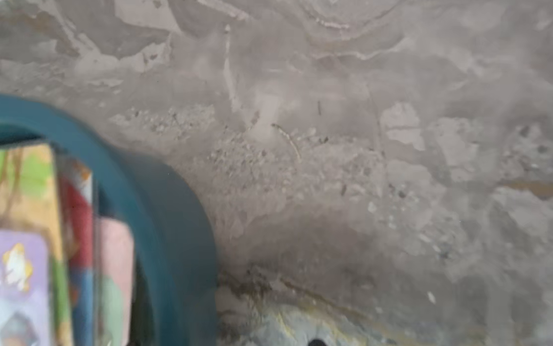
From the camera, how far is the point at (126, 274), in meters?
0.090 meters

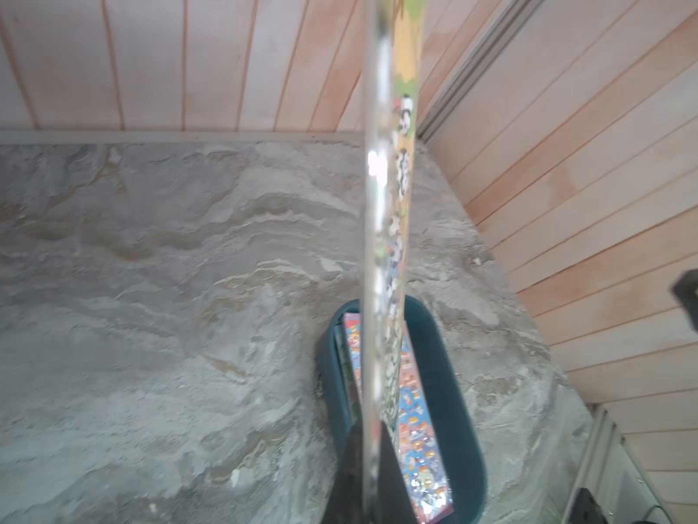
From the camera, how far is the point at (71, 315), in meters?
0.276 meters

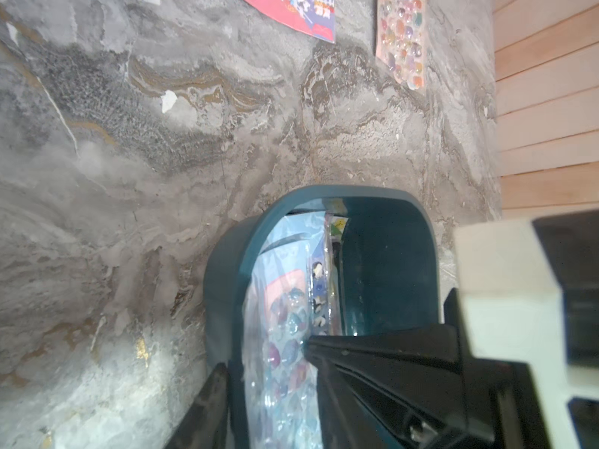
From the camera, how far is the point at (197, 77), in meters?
0.144 meters

